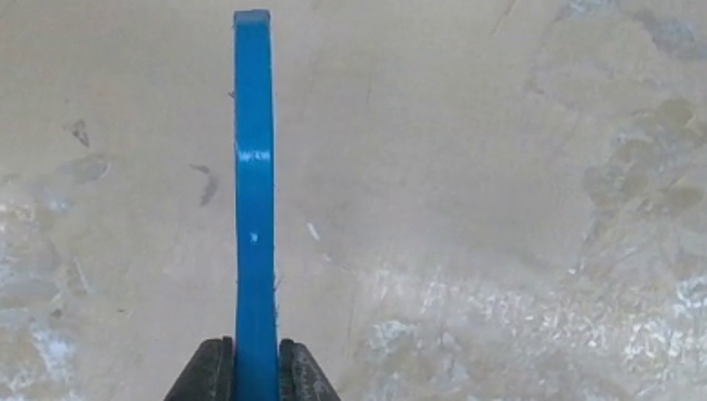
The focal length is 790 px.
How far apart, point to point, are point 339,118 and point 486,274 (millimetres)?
The vector from point 339,118 to point 486,274 has a length of 97 mm.
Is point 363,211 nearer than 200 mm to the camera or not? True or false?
False
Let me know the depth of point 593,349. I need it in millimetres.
Point 593,349 lies at roughly 347 mm from the camera.
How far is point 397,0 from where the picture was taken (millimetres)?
Point 397,0 sits 378 mm from the camera.
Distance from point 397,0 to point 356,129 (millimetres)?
Measured point to point, point 356,129 and point 397,0 are 63 mm apart.
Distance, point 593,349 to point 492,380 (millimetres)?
The real-world distance between point 593,349 and point 492,380 is approximately 45 mm.
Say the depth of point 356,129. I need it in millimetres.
The depth at point 356,129 is 370 mm.
